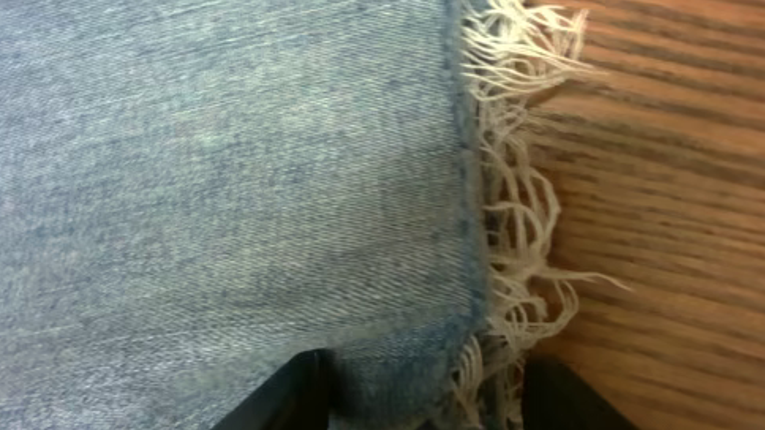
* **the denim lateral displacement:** left: 4.6 centimeters
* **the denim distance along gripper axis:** 2.5 centimeters
